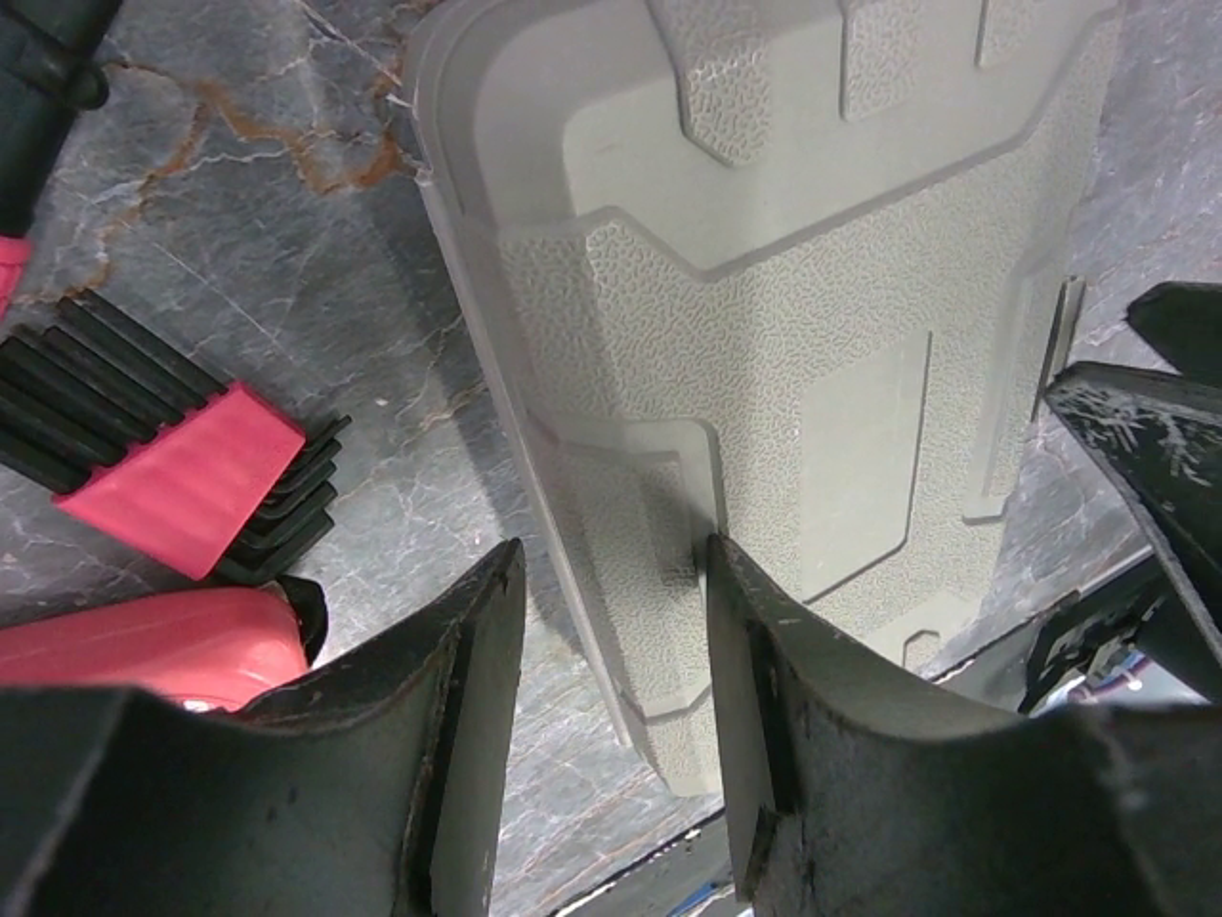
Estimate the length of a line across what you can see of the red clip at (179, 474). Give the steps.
Actual size ≈ 3.5 cm
Opposite edges: (127, 545), (245, 387)
Apparent size = √((245 - 127)² + (545 - 387)²) = 197 px
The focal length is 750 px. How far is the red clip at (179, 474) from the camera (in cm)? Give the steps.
Depth = focal length × actual size / apparent size = 750 × 3.5 / 197 = 13.3 cm
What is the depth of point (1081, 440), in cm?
16.9
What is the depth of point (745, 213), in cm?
10.8
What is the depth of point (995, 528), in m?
0.202
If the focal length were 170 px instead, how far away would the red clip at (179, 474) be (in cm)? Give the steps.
Depth = focal length × actual size / apparent size = 170 × 3.5 / 197 = 3.0 cm
